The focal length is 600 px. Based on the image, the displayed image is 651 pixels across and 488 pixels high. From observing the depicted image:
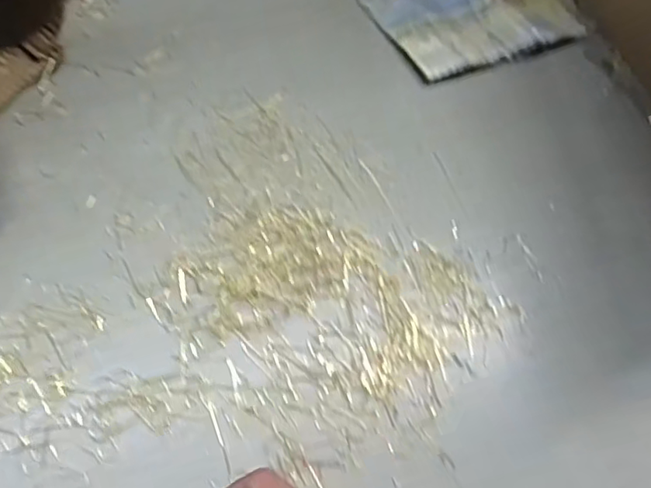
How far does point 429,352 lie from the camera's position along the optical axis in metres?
0.440

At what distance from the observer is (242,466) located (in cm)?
37.2

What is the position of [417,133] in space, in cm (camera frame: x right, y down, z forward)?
(7.4, -9.5, 54.3)

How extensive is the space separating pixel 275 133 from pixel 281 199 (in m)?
0.067

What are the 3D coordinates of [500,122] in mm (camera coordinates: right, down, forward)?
(145, -105, 561)

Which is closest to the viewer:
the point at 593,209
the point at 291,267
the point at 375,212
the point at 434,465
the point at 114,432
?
the point at 114,432

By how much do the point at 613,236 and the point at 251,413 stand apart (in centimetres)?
34.2

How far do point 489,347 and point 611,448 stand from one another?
0.104 metres

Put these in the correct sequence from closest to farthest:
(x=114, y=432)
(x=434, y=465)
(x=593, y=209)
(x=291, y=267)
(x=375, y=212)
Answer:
(x=114, y=432) < (x=434, y=465) < (x=291, y=267) < (x=375, y=212) < (x=593, y=209)

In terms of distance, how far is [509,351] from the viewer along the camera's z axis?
0.464 meters

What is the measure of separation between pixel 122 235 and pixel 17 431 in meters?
0.158

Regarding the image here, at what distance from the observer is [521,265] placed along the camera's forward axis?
0.501m

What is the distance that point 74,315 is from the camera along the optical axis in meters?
0.396

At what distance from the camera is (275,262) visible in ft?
1.466

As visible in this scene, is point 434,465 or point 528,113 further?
point 528,113

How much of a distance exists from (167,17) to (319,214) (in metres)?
0.251

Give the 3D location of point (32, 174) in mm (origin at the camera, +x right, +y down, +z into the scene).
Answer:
(-235, -57, 443)

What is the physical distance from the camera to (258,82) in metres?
0.533

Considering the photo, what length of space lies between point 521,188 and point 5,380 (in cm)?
42.3

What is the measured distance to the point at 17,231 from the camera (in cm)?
41.9

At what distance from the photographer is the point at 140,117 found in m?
0.491

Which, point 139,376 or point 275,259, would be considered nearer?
point 139,376

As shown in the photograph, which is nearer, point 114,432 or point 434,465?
point 114,432
